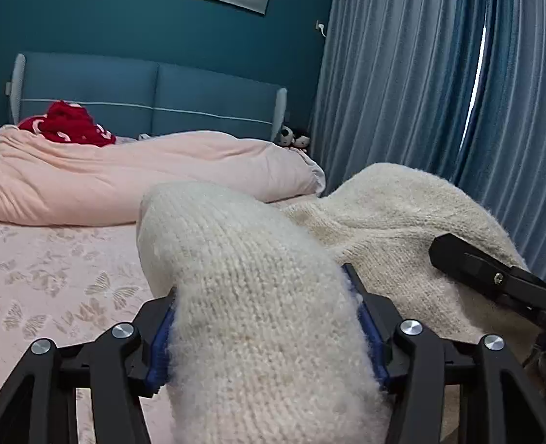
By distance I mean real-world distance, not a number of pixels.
pixel column 181, row 0–pixel column 180, row 315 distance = 2.19 metres
pink butterfly bed (x, y) = column 24, row 290
